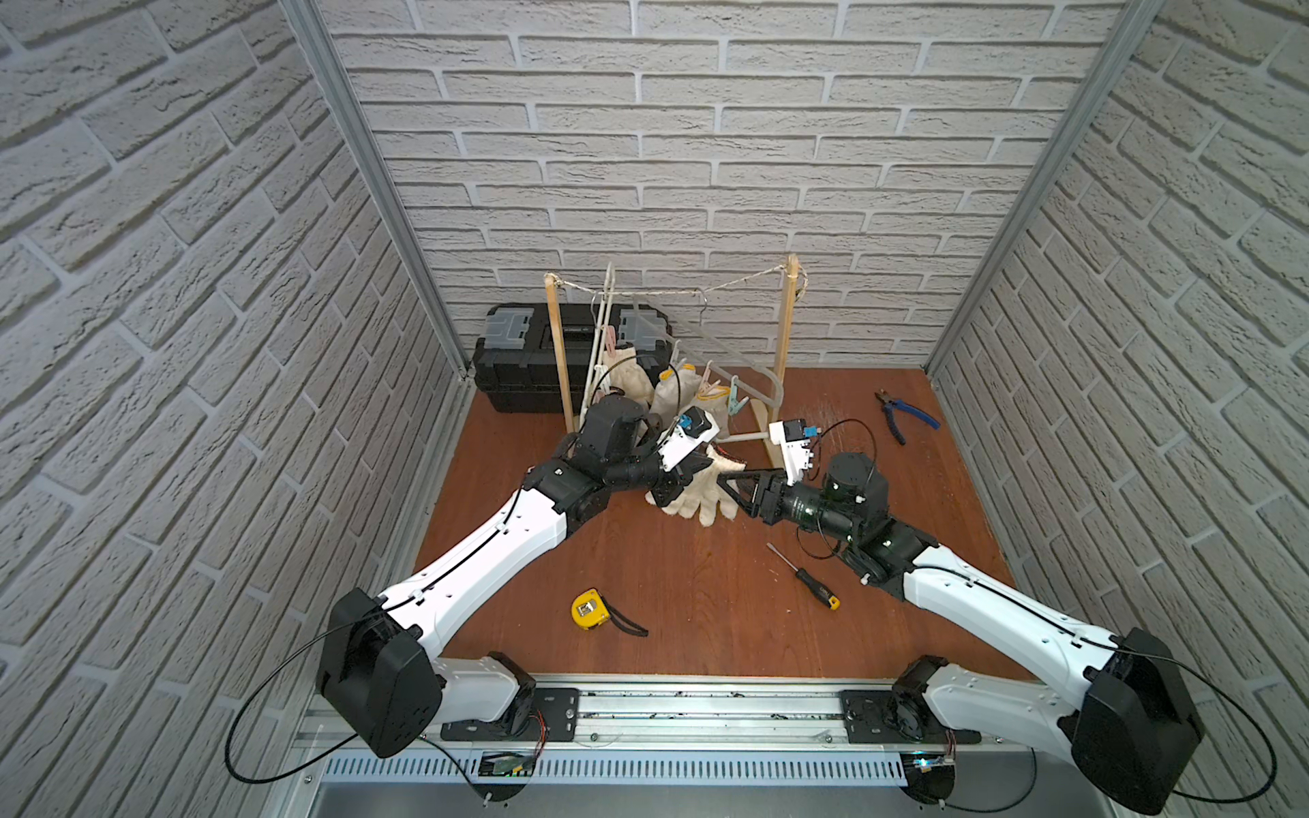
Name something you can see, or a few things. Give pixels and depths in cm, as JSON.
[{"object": "blue handled pliers", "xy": [890, 405], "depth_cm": 114.7}, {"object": "yellow tape measure", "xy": [590, 608], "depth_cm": 83.3}]
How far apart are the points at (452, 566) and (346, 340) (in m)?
0.567
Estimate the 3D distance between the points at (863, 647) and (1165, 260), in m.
0.711
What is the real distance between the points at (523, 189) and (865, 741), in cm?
109.1
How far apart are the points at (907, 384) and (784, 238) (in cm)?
49.5
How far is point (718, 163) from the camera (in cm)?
89.1
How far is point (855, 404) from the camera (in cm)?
116.0
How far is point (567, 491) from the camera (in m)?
0.550
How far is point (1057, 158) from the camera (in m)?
0.846
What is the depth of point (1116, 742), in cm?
40.7
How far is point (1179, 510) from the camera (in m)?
0.654
